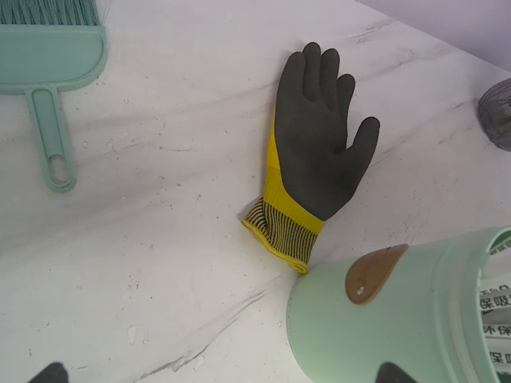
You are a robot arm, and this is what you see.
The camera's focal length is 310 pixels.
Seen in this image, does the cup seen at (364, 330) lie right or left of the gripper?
Right

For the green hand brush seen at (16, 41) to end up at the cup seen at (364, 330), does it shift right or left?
Right

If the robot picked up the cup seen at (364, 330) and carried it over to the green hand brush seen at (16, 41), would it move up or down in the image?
Up

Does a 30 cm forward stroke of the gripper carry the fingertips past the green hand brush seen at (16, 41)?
Yes

